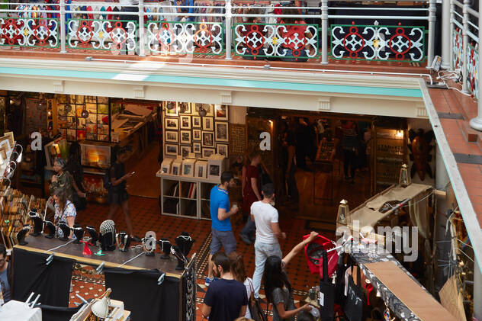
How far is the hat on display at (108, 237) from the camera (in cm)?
661.7
